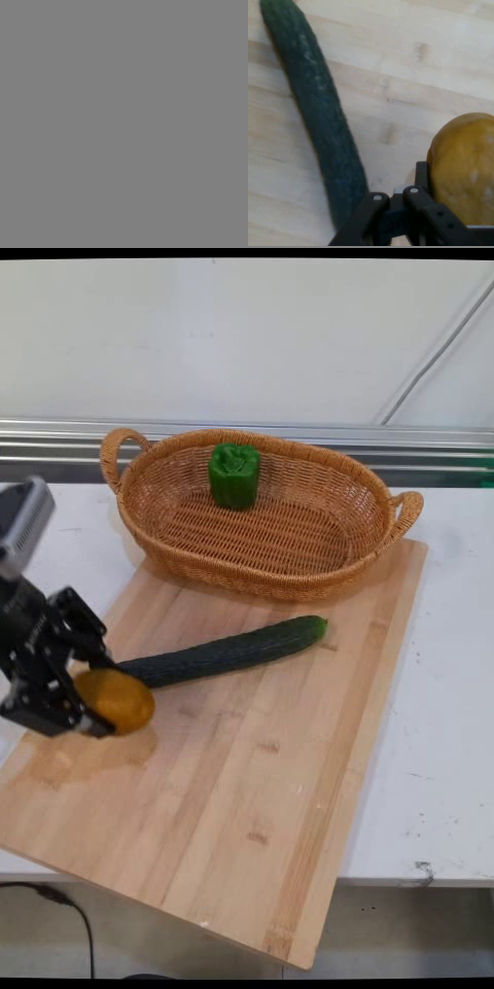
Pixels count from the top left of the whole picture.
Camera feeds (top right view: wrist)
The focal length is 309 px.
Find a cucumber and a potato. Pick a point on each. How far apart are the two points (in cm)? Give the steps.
Cucumber: at (314, 108), depth ≈ 26.8 cm
Potato: at (477, 167), depth ≈ 15.1 cm
Difference across the image ≈ 12.1 cm
Depth difference = 26.8 - 15.1 = 11.7 cm
Straight-line distance = sqrt(difference across the image^2 + depth difference^2) = sqrt(12.1^2 + 11.7^2) = 16.8 cm
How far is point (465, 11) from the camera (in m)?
0.344
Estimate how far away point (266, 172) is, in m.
0.279
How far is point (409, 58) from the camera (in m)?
0.323
